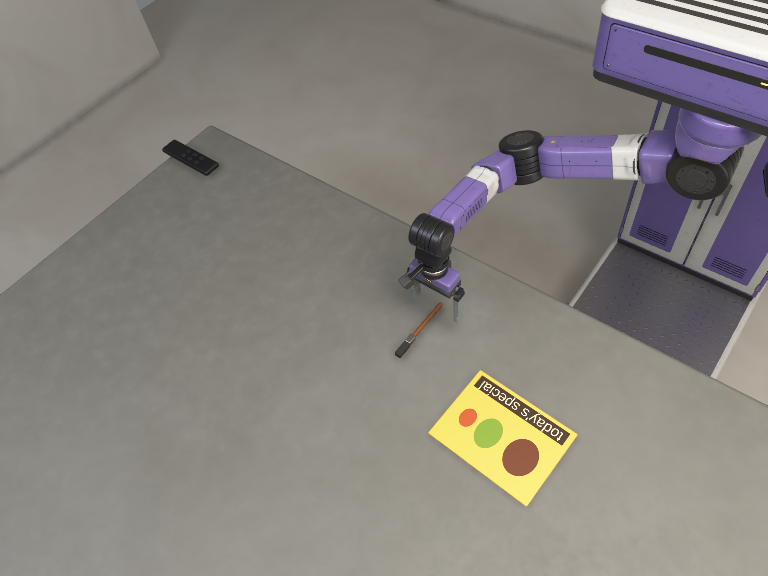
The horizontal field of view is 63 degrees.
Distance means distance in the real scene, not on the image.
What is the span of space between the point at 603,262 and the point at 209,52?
2626mm

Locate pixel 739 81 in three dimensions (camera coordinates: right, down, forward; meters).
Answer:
(0.580, -0.337, 1.025)

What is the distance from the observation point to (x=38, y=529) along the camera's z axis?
1.384 meters

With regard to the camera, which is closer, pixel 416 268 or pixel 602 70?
pixel 602 70

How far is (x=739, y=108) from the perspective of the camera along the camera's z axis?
3.468 ft

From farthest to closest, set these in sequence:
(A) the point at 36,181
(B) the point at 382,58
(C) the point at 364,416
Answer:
(B) the point at 382,58, (A) the point at 36,181, (C) the point at 364,416

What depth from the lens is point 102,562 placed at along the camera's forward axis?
1.328 meters

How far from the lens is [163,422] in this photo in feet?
4.927

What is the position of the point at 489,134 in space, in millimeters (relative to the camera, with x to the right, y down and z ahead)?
(508, -739, 3026)

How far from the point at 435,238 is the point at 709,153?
1.730 ft

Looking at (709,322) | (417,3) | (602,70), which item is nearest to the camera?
(602,70)

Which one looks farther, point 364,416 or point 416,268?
point 364,416

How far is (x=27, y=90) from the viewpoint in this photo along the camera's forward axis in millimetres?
3168

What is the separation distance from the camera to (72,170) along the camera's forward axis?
10.512ft

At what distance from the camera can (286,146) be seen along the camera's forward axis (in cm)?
313.4

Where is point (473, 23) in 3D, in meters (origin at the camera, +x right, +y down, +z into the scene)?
(0.507, -1.499, 3.564)

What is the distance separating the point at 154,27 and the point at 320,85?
4.295 feet

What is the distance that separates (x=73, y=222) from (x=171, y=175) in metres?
1.268

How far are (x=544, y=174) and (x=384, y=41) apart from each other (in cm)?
243.5

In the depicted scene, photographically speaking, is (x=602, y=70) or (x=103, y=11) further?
(x=103, y=11)

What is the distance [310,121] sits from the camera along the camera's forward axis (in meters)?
3.224

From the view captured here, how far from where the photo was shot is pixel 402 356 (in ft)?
5.036

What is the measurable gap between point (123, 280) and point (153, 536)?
2.419 feet
